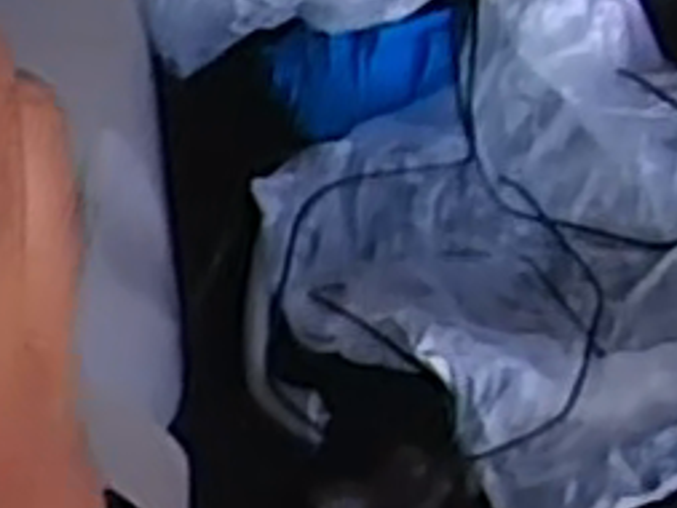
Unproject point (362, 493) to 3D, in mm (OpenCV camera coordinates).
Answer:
(13, 128, 915)

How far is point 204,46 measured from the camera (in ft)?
3.40

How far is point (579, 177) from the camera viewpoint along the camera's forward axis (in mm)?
1005

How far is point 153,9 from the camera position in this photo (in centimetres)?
104.9

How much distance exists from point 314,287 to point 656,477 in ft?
0.75

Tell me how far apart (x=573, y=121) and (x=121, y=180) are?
263 millimetres

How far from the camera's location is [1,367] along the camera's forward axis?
0.19m

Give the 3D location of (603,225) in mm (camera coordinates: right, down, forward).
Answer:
(158, -17, 1008)

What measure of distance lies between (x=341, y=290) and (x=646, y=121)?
0.20 m

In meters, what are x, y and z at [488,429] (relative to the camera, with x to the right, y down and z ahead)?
(0.078, 0.092, 0.888)

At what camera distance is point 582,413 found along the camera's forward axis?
88.9 centimetres

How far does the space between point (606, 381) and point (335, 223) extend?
0.594 feet

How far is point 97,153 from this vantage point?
0.97m

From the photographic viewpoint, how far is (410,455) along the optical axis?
92.3 cm

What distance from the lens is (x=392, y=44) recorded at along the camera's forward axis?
102.5 cm

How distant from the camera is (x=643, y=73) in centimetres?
97.2

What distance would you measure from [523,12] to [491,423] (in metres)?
0.23
